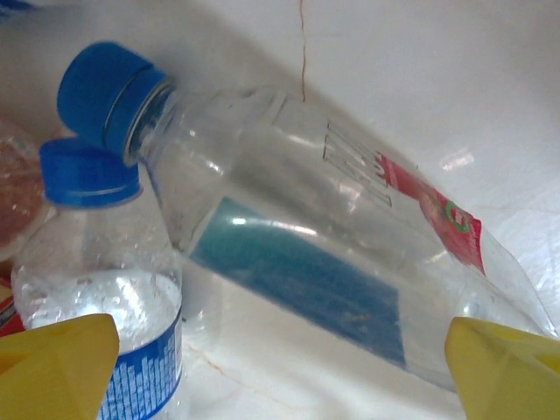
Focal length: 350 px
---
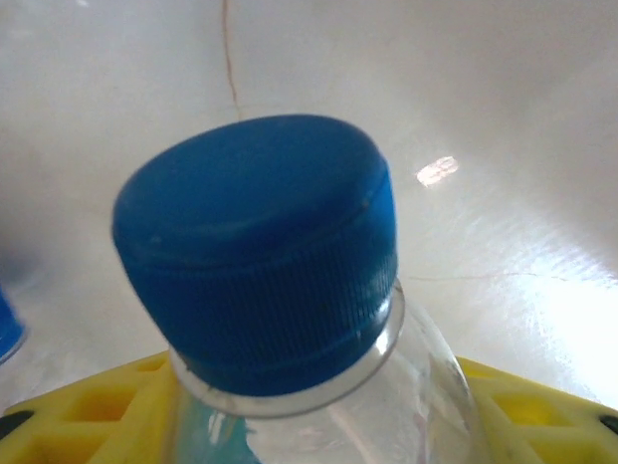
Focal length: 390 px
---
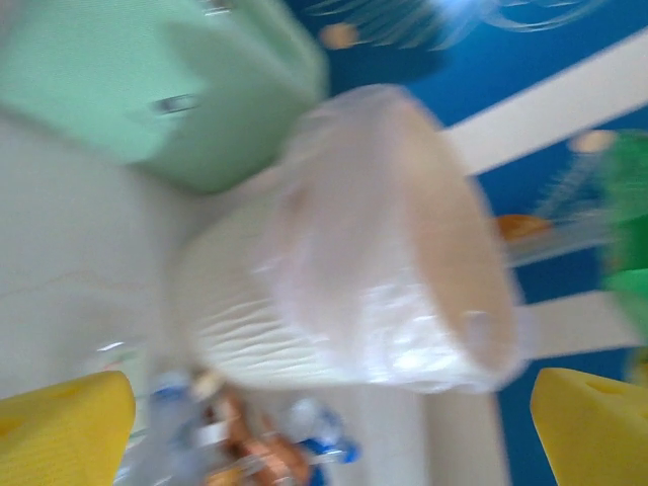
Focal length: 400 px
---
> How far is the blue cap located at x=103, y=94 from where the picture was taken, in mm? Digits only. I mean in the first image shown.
91
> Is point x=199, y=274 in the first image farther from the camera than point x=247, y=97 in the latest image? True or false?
false
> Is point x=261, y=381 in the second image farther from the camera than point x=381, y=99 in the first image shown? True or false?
false
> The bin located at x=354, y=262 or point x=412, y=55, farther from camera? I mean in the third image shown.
point x=412, y=55
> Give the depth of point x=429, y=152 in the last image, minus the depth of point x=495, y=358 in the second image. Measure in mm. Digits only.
287
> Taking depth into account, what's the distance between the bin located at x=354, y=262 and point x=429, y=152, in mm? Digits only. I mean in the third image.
239
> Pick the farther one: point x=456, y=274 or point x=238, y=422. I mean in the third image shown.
point x=456, y=274
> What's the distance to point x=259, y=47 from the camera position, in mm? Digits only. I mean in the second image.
99
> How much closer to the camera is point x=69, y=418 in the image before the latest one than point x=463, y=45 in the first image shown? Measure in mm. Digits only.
49
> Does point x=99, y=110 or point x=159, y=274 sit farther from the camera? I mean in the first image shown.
point x=159, y=274
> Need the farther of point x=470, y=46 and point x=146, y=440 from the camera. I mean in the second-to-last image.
point x=470, y=46
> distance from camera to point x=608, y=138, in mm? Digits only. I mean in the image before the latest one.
120
